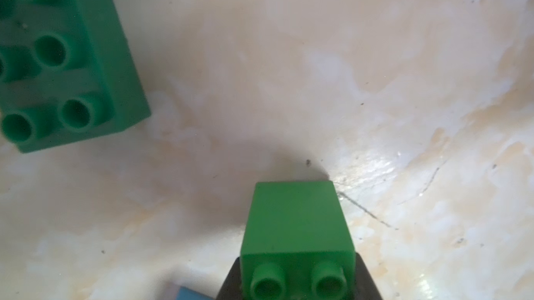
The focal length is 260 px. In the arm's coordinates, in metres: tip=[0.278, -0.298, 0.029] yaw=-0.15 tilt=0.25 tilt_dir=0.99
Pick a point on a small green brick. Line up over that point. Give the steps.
Small green brick: pixel (296, 220)
Where the gripper would land: (291, 273)
Error right in the image ≈ 0.001 m
Error up in the image ≈ 0.026 m
Image right, in the arm's axes = (cos(yaw), sin(yaw)) = (cos(-0.15), sin(-0.15)) = (0.989, -0.149)
Image up, in the arm's axes = (-sin(yaw), cos(yaw)) = (0.149, 0.989)
Move = error right × image right + error up × image up = 0.001 × (0.989, -0.149) + 0.026 × (0.149, 0.989) = (0.005, 0.026) m
Goal = tip + move = (0.278, -0.298) + (0.005, 0.026) = (0.283, -0.272) m
Length of the move = √(0.005² + 0.026²) = 0.026 m
Lined up to begin with (within 0.02 m)? 0.026 ≥ 0.02, so no
